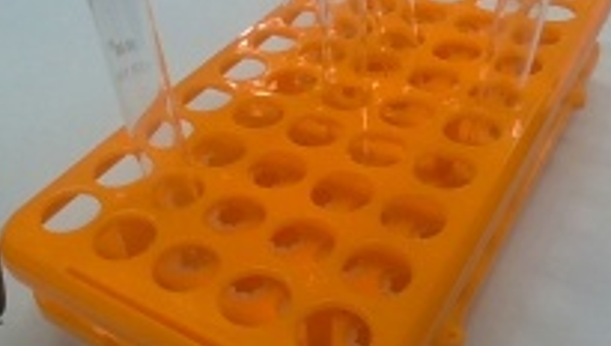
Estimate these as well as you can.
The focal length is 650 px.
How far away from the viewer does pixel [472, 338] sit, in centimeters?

20.8 cm.

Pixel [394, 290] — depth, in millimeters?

167 mm.

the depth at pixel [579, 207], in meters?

0.251 m.

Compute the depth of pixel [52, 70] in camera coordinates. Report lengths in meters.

0.354 m.

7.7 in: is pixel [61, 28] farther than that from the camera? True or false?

True.

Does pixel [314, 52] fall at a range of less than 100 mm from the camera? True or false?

False.

